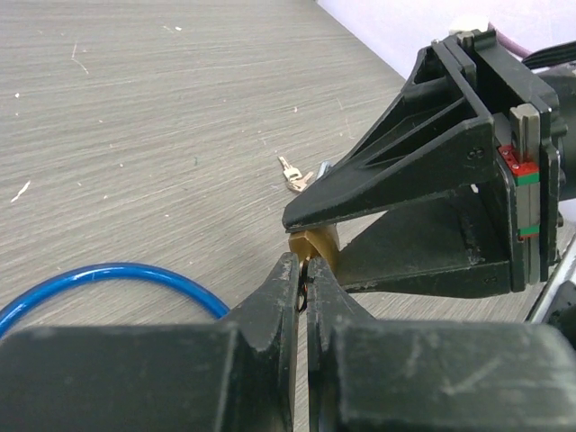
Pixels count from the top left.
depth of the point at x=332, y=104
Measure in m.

approx. 0.591 m

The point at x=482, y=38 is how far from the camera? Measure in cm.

approx. 16.8 cm

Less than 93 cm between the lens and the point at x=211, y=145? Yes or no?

yes

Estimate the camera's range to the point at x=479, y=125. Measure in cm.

approx. 11.6 cm

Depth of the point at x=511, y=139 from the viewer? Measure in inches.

approx. 5.0 in

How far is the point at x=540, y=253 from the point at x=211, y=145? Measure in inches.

approx. 14.1 in

